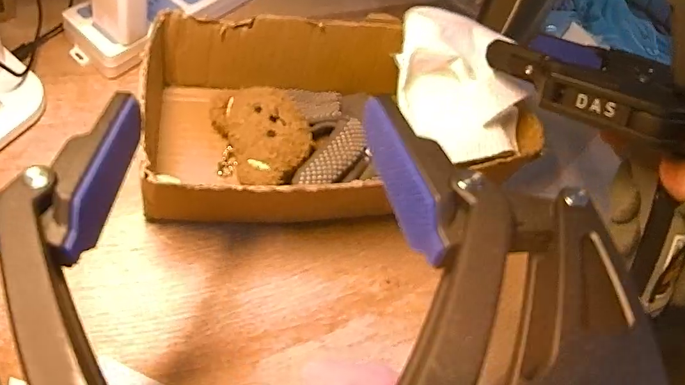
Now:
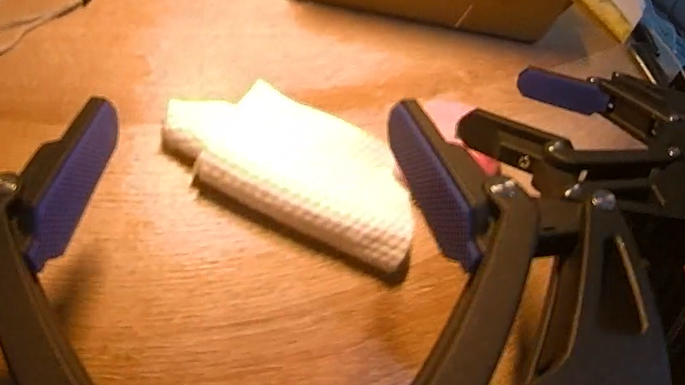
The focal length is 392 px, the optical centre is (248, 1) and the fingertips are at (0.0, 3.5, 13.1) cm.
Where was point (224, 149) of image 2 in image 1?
out of view
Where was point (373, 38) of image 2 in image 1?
[257, 267]
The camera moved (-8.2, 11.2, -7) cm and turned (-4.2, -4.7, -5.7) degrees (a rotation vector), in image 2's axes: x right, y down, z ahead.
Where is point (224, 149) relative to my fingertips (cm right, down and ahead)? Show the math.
Same point in image 1: out of view, so can't triangulate
Depth ≈ 15.6 cm
Right of the camera ≈ -1.0 cm
Down from the camera ≈ 6.2 cm
Offset = (right, down, depth) − fingertips = (-1.0, 6.2, 15.6) − (0.0, 3.5, 13.1) = (-1.0, 2.7, 2.5) cm
Would closing now pinch that exact spot? no
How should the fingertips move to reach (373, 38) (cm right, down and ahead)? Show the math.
Same point in image 1: (257, 267)
Lens distortion: too large to triangulate
Depth ≈ 26.6 cm
Right of the camera ≈ 8.8 cm
Down from the camera ≈ 2.6 cm
Offset = (right, down, depth) − fingertips = (8.8, 2.6, 26.6) − (0.0, 3.5, 13.1) = (8.8, -0.9, 13.5) cm
Would closing now pinch that exact spot? no
